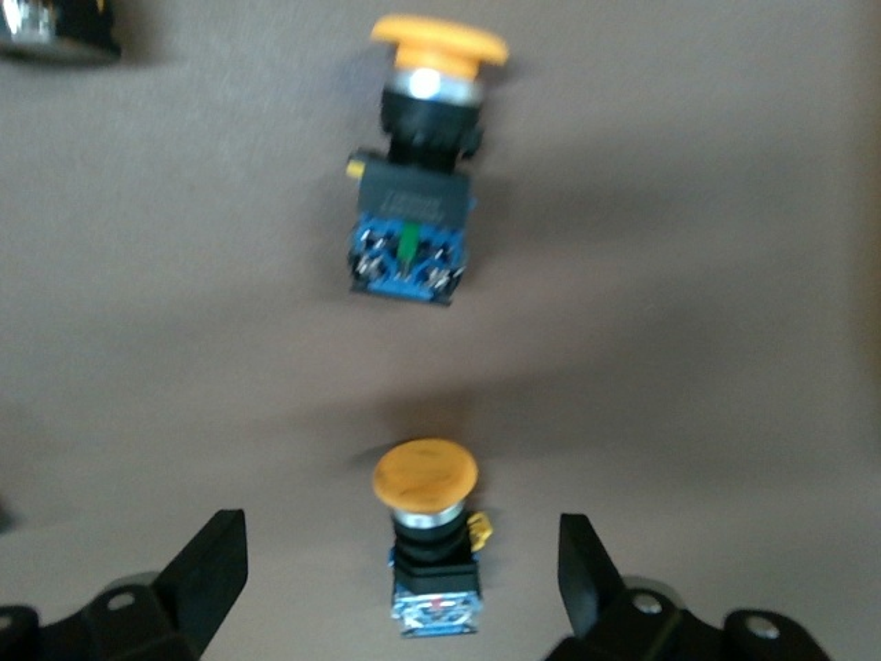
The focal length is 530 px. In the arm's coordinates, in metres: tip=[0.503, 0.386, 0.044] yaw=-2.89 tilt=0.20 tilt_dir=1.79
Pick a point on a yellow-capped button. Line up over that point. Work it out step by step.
Yellow-capped button: at (427, 530)
Where the gripper would land: (413, 469)
Error right in the image ≈ 0.004 m
Error up in the image ≈ -0.023 m
Image right, in the arm's axes = (cos(yaw), sin(yaw)) = (cos(-2.89), sin(-2.89)) = (-0.969, -0.249)
Image up, in the arm's axes = (-sin(yaw), cos(yaw)) = (0.249, -0.969)
Move = error right * image right + error up * image up = 0.004 * (-0.969, -0.249) + (-0.023) * (0.249, -0.969) = (-0.010, 0.021) m
New position = tip + move = (0.503, 0.386) + (-0.010, 0.021) = (0.493, 0.407) m
Length of the move = sqrt((-0.010)^2 + 0.021^2) = 0.023 m
Lined up before the move (within 0.02 m)? 0.023 >= 0.02, so no
